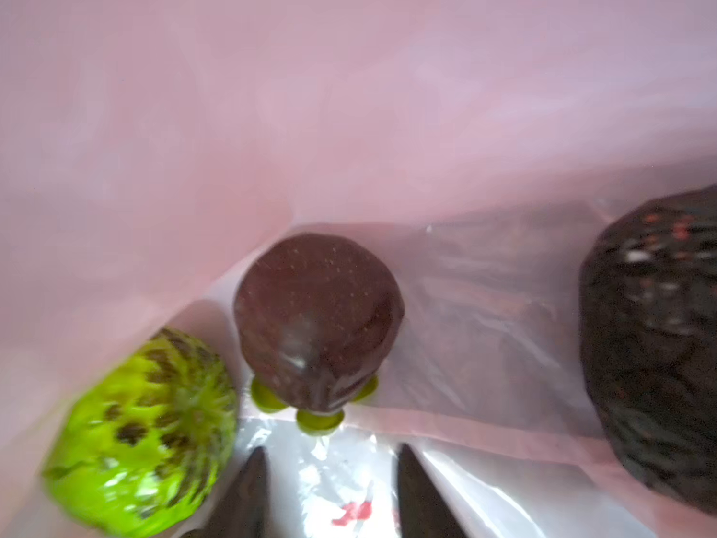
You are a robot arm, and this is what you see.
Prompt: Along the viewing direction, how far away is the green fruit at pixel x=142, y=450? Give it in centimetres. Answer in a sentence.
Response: In this image, the depth of the green fruit at pixel x=142, y=450 is roughly 11.4 cm.

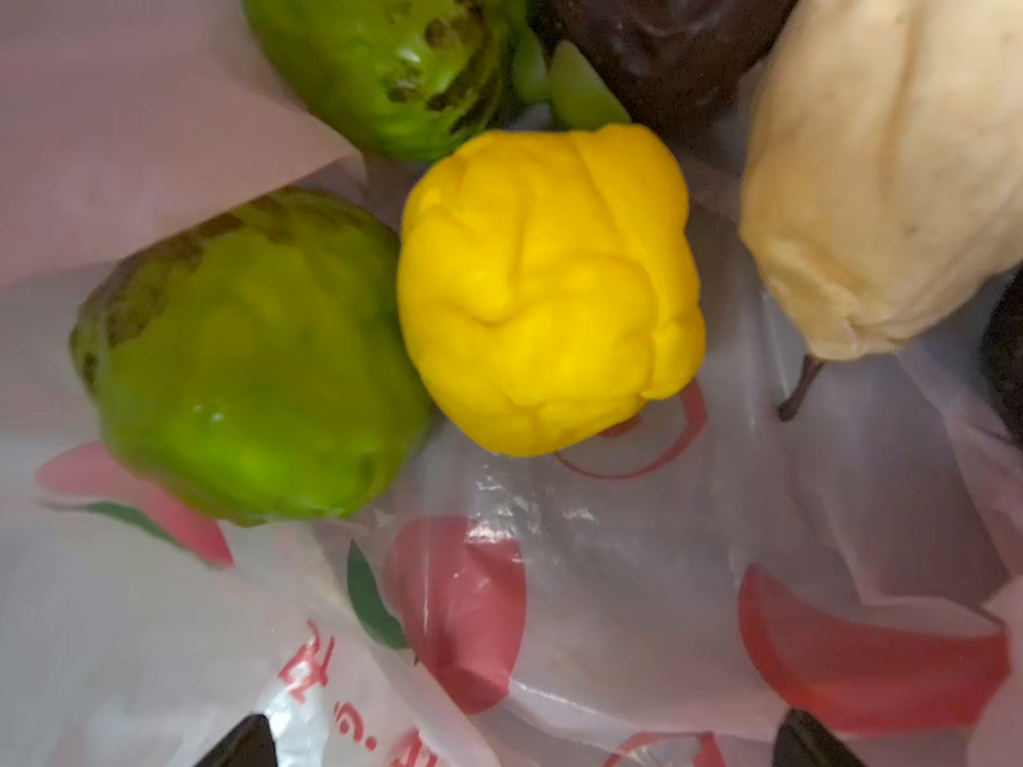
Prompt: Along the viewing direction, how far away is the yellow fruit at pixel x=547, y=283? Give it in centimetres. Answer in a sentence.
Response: In this image, the depth of the yellow fruit at pixel x=547, y=283 is roughly 10.7 cm.

